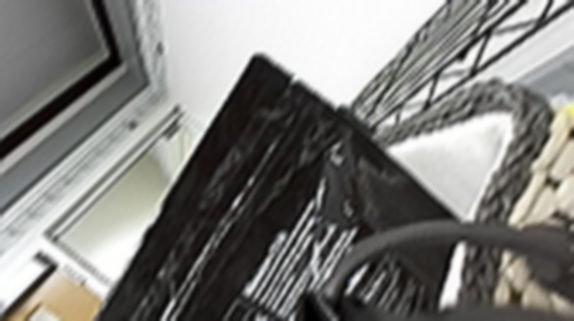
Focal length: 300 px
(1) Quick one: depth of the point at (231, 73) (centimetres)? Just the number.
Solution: 111.7
